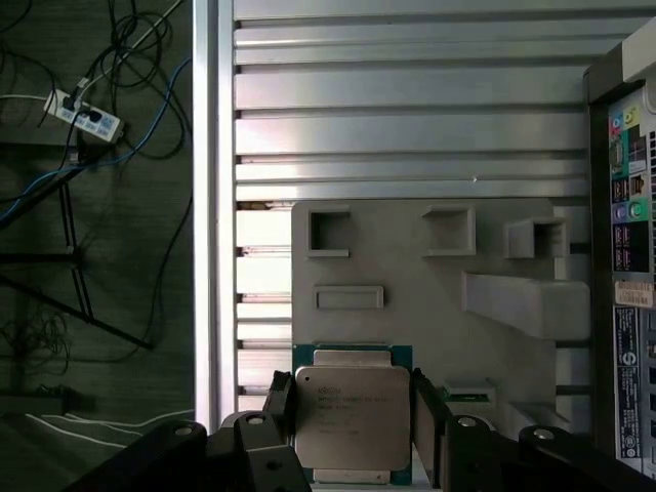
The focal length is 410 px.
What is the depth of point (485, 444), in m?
0.10
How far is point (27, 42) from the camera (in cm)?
124.2
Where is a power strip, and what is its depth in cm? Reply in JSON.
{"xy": [104, 125], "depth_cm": 120.5}
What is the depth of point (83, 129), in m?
1.19
